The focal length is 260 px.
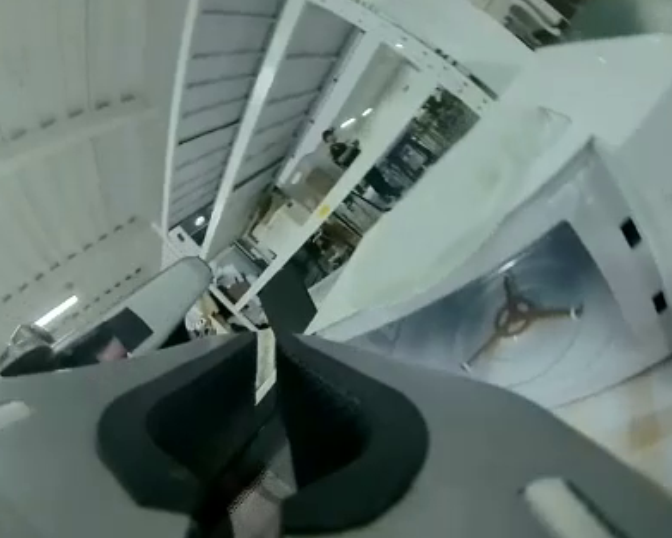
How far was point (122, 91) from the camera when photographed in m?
1.273

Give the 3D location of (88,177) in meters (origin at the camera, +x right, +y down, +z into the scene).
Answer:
(-2.254, -0.739, 1.606)

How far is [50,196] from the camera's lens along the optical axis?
4.417 feet

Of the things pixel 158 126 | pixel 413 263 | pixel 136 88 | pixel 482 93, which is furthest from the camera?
pixel 158 126

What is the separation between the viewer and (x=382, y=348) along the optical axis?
1.384ft

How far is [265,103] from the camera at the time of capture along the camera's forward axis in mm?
756

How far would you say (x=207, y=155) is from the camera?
141.7 centimetres

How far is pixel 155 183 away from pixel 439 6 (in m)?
2.956

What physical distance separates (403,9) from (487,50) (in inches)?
13.55

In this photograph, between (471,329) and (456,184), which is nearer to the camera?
(456,184)

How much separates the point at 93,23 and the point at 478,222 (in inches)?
84.21

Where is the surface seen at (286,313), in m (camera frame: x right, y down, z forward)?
(-0.198, 0.186, 1.066)

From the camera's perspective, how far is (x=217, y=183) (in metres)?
1.880

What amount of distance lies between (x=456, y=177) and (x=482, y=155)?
0.037 m

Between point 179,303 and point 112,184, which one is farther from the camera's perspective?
point 112,184

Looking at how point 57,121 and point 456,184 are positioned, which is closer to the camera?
point 456,184

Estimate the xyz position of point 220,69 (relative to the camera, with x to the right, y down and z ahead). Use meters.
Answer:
(-0.520, -0.945, 0.918)

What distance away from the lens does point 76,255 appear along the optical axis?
84.39 inches

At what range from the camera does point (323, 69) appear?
3.244ft

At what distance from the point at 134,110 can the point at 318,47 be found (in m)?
1.676

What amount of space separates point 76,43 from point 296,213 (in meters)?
1.867

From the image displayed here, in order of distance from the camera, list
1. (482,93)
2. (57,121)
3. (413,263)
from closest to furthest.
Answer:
1. (413,263)
2. (482,93)
3. (57,121)

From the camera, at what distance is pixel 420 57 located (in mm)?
493
